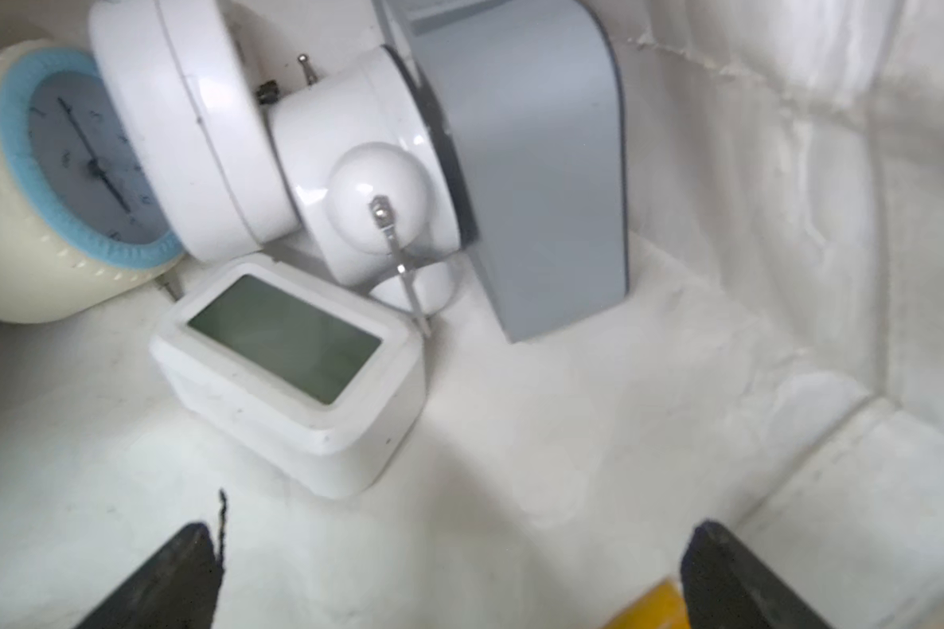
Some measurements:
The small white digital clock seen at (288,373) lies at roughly 16.7cm from the camera.
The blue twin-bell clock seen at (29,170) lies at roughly 16.2cm from the camera.
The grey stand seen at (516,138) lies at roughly 13.4cm from the camera.
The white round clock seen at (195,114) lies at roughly 16.5cm from the camera.
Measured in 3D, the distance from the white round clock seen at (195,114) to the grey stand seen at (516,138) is 10.0cm.
